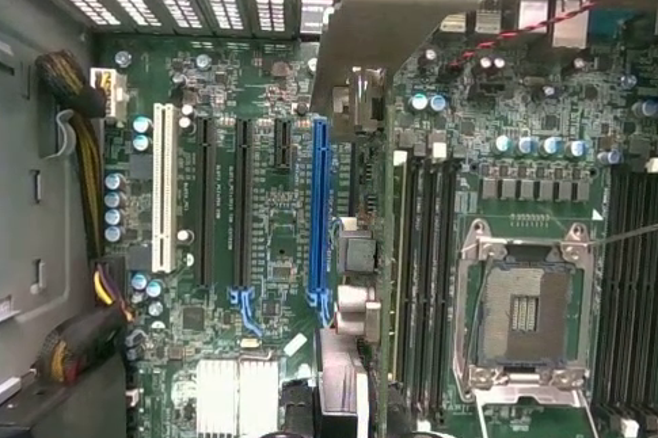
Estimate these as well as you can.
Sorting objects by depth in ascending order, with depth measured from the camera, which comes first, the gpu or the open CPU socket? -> The gpu
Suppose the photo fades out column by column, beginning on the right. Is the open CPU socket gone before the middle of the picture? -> Yes
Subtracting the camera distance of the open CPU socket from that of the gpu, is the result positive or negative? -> Negative
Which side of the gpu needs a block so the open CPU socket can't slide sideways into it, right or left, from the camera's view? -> Right
